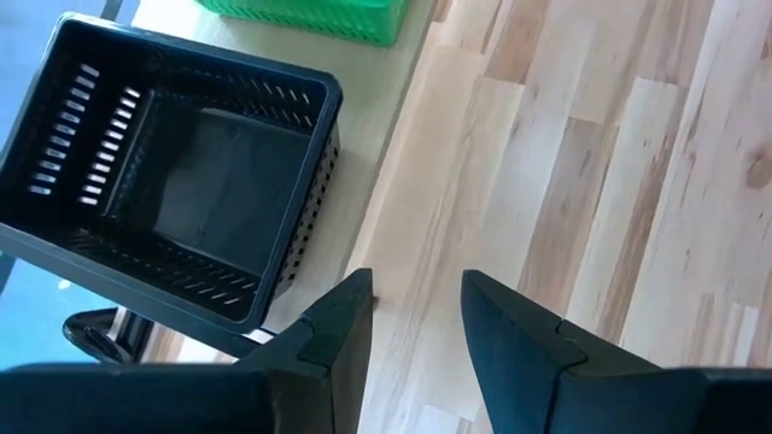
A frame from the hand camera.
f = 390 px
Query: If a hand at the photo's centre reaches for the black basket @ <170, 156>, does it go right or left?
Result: left
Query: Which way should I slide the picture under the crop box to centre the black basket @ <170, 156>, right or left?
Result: right
